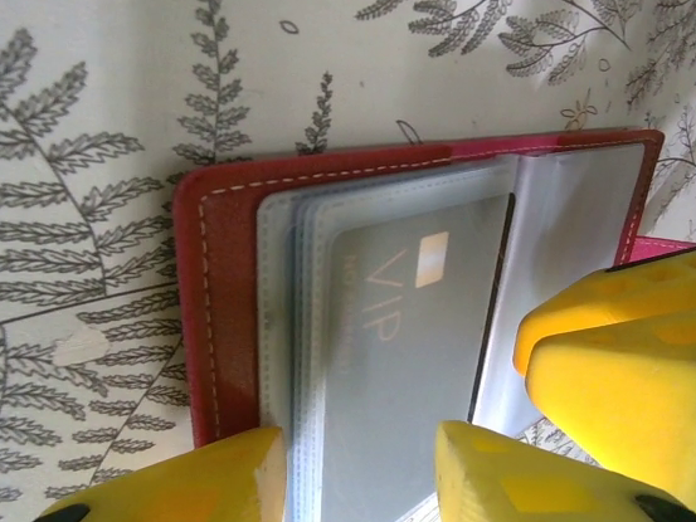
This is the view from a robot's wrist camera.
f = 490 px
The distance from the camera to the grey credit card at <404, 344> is 10.9cm.
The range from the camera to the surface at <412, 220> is 9.7cm.
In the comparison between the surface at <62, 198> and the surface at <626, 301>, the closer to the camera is the surface at <62, 198>.
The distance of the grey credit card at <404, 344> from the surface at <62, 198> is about 7.2cm.
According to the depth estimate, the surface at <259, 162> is 7.7cm from the camera.
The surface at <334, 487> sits 11.1cm from the camera.
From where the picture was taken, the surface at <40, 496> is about 7.6cm away.
